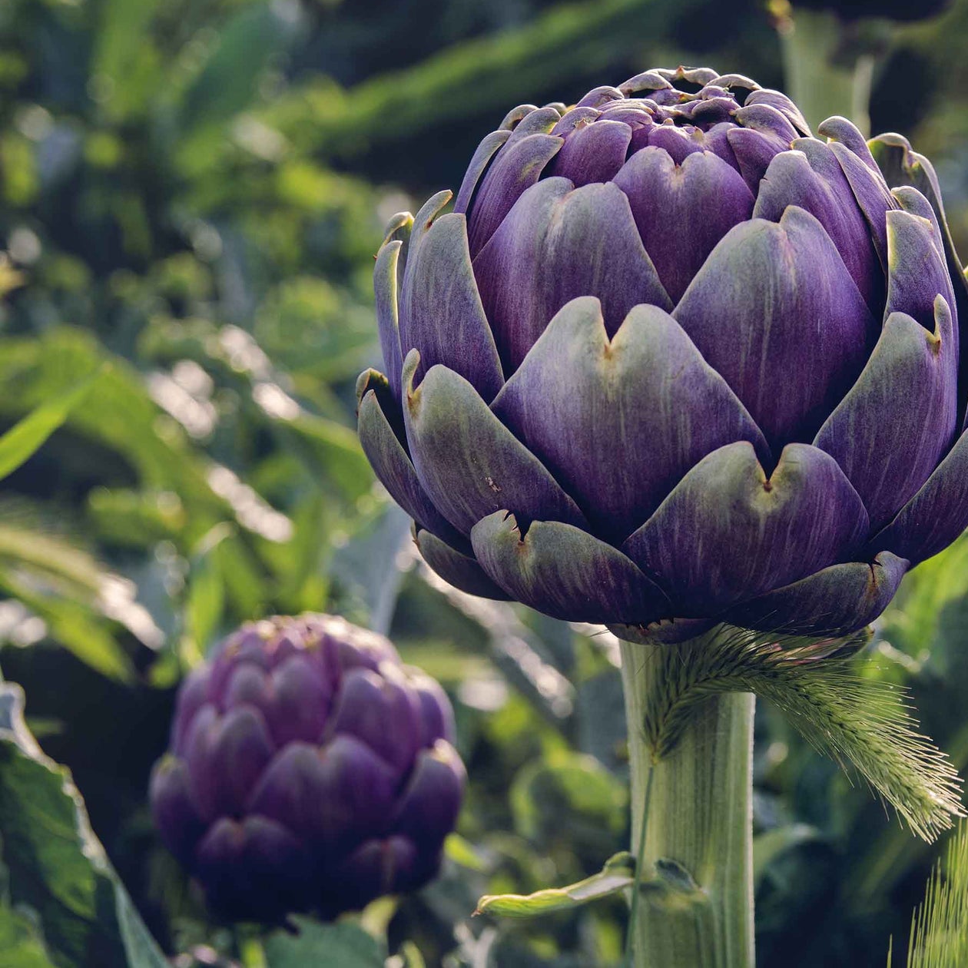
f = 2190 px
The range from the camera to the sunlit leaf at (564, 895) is 358 mm.
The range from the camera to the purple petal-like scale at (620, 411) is 330 mm.
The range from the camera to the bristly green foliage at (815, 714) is 349 mm.
